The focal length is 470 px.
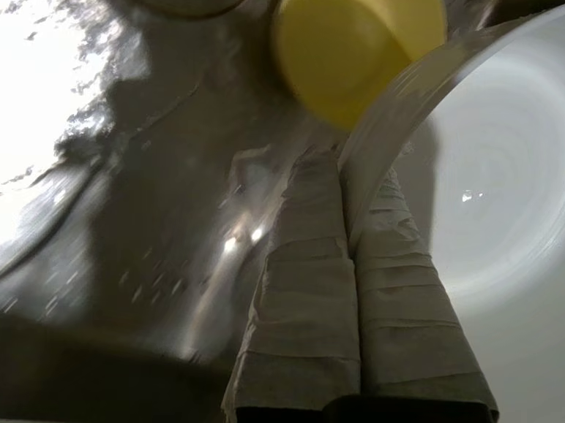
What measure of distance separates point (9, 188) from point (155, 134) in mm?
94

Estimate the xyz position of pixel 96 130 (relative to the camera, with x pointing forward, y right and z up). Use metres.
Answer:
(0.303, -0.119, 0.052)

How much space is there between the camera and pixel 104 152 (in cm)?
30.8

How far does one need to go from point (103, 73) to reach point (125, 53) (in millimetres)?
19

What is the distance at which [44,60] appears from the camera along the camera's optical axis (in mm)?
282

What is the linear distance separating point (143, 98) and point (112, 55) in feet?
0.103

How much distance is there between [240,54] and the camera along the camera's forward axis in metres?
0.323

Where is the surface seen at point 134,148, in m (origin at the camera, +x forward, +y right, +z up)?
(0.315, -0.098, 0.042)

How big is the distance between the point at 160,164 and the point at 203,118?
0.140 ft

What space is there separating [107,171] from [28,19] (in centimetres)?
9.9

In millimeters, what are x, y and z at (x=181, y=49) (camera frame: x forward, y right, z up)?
(309, -66, 107)

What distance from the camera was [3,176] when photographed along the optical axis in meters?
0.290

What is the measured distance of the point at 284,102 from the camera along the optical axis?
34.6cm

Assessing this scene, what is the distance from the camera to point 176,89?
0.314m

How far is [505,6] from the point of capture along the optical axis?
0.372 metres

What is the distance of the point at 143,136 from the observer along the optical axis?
315 mm

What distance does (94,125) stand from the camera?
0.990 feet
